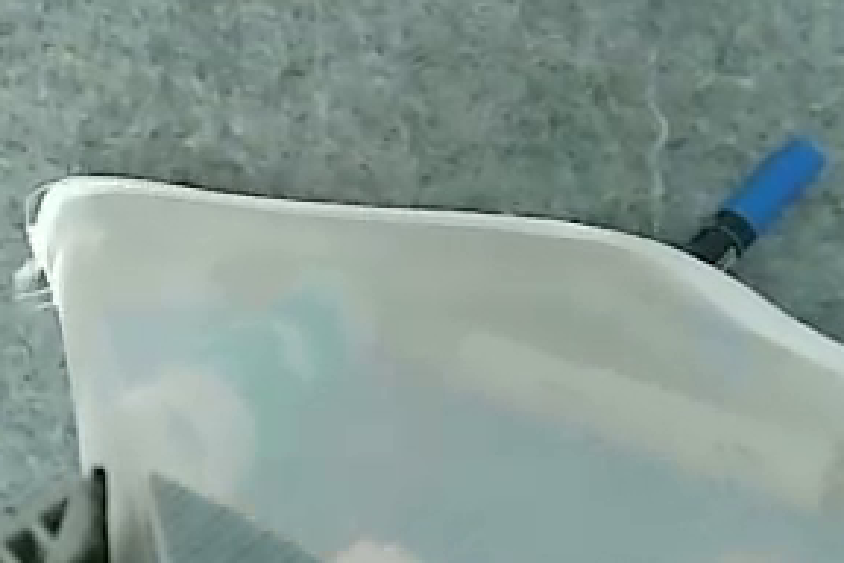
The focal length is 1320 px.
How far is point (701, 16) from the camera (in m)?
0.286
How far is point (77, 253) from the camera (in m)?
0.271
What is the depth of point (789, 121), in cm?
28.2
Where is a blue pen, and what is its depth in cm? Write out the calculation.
Pixel: (786, 174)
Edges: (703, 259), (815, 147)
Size in pixels = √((815 - 703)² + (259 - 147)²) = 158 px
Real size ≈ 3.3 cm
Distance from the camera = focal length × real size / size in pixels = 1320 × 3.3 / 158 = 27.6 cm
